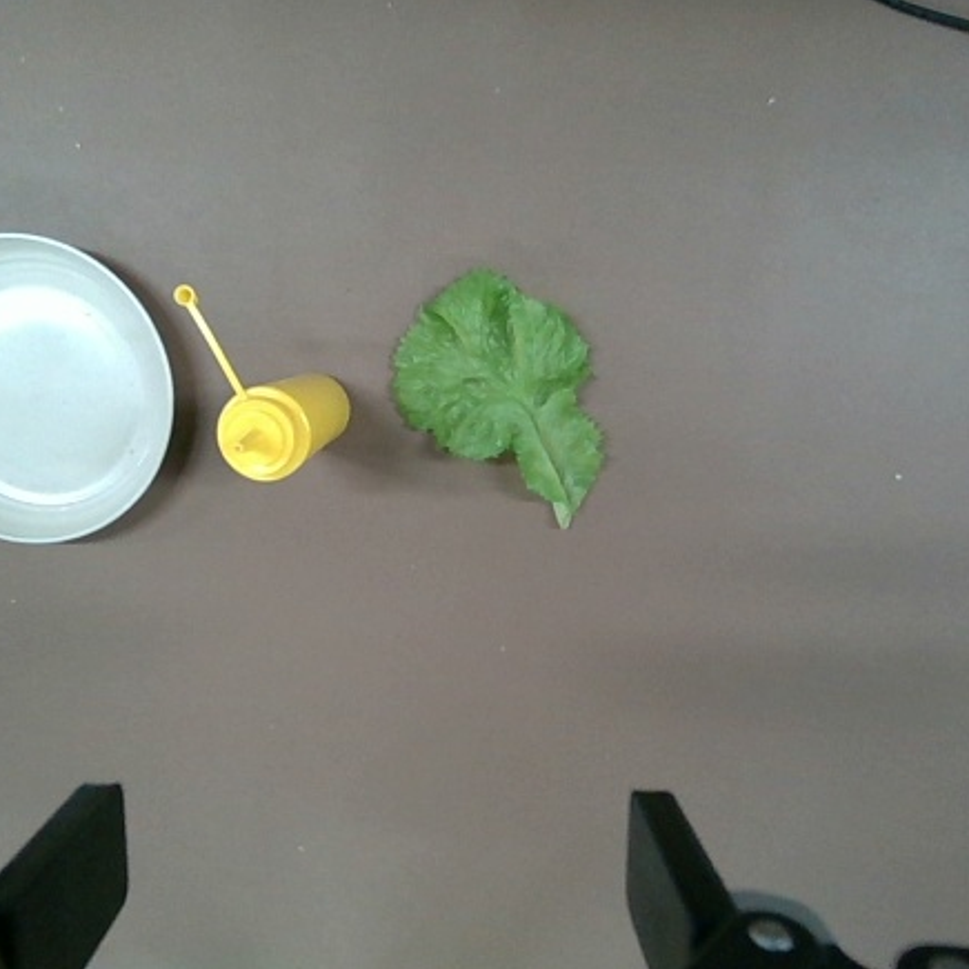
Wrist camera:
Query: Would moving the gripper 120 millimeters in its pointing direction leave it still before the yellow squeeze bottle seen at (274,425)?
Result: yes
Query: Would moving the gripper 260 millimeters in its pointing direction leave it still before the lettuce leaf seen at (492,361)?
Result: yes
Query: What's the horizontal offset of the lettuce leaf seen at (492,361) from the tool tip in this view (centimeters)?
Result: right 4.7 centimeters
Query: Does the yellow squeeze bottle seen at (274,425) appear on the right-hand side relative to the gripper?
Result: no
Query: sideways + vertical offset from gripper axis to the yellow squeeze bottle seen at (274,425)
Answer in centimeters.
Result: left 6.8 centimeters and up 6.4 centimeters
